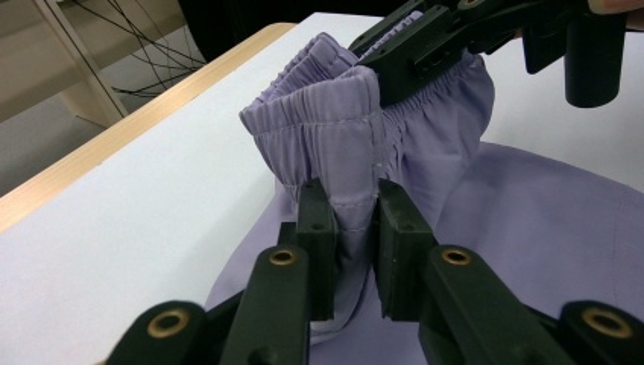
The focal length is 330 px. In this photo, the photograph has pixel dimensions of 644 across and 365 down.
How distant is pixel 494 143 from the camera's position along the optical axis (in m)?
0.274

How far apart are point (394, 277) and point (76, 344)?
221mm

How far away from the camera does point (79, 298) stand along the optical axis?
0.223 m

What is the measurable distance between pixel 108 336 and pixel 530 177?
0.957 ft

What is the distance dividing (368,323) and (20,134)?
92.40 inches

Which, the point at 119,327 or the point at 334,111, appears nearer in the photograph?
the point at 334,111

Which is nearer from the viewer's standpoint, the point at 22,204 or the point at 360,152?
the point at 360,152

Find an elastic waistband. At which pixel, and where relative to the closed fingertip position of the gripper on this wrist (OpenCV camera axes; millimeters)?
[334,107], offset (-6, -26, -30)

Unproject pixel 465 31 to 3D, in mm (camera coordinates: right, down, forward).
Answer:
(55, -57, 124)

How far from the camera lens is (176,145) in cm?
33.6

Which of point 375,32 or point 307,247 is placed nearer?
point 307,247

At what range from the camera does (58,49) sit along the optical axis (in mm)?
1259

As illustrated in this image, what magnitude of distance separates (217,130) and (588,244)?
320mm

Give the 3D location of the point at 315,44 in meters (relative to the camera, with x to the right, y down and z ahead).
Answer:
(-0.002, -0.053, 0.126)

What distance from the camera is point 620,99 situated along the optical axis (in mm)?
288

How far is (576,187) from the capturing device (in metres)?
0.213

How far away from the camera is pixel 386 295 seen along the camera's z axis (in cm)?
8.3

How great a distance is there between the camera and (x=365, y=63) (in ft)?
0.422
